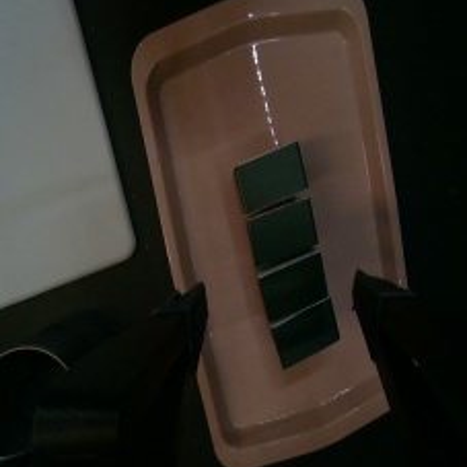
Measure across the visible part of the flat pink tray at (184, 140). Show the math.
Real size ≈ 15.9 cm
Opposite edges: (168, 248), (394, 202)
Apparent size = √((394 − 168)² + (248 − 202)²) = 231 px
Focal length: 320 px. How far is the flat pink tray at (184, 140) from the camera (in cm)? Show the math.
Depth = focal length × real size / apparent size = 320 × 15.9 / 231 = 22.0 cm
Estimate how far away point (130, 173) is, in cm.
21.0
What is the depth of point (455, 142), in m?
0.24
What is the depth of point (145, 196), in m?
0.21
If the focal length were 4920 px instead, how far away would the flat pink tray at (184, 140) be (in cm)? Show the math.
Depth = focal length × real size / apparent size = 4920 × 15.9 / 231 = 338.6 cm
